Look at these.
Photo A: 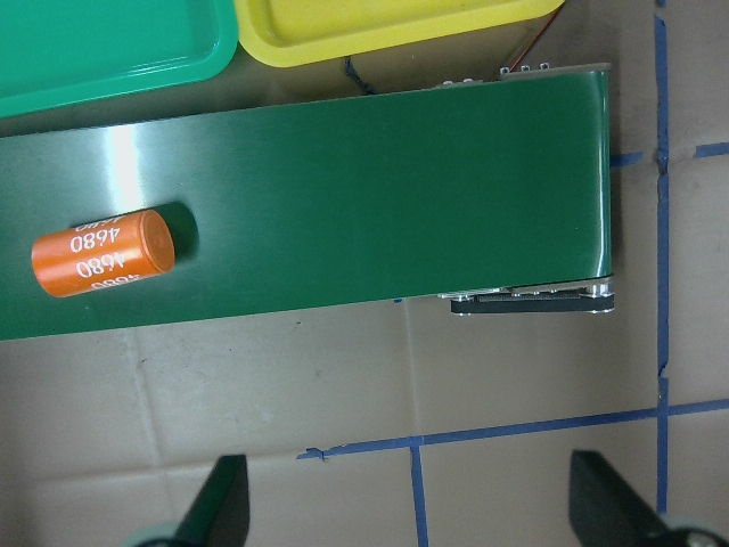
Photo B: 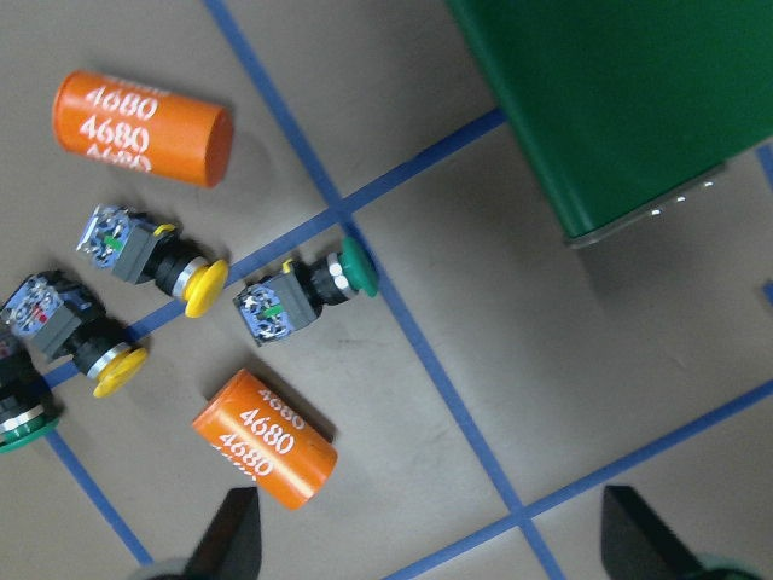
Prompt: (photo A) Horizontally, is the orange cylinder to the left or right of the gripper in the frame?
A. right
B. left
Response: B. left

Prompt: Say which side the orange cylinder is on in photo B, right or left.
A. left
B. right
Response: A. left

